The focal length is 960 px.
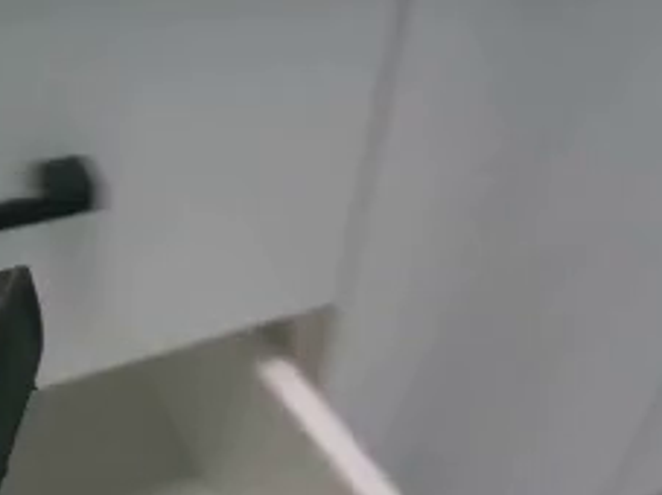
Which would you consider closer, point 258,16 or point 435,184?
point 258,16

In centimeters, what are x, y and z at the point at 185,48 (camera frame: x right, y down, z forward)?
(-5.2, -7.1, 34.6)

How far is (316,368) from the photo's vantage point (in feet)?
1.661

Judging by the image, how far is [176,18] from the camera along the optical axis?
1.109 ft

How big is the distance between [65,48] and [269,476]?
284 millimetres

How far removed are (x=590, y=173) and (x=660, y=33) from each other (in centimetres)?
8.5

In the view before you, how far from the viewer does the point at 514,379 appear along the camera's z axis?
2.136 feet

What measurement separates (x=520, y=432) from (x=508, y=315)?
0.519 ft

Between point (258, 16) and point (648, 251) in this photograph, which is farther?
point (648, 251)

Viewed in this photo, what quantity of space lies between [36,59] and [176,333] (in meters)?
0.152

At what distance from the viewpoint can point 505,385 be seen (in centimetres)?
64.9

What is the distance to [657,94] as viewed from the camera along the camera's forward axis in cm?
53.5

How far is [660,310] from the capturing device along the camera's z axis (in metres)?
0.726

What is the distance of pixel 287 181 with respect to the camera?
0.412 meters

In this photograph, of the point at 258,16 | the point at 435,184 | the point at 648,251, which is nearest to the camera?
the point at 258,16

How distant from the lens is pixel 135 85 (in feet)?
1.129

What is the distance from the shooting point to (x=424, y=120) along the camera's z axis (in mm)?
438

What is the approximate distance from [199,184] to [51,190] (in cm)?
6.8

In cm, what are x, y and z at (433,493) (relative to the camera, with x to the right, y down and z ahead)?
(7.5, 18.2, 68.7)

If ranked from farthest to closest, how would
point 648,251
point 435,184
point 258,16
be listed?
point 648,251
point 435,184
point 258,16

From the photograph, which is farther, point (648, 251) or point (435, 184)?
point (648, 251)

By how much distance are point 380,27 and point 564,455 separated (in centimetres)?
52.0

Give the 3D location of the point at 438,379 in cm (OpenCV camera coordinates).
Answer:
(6.7, 8.3, 58.9)
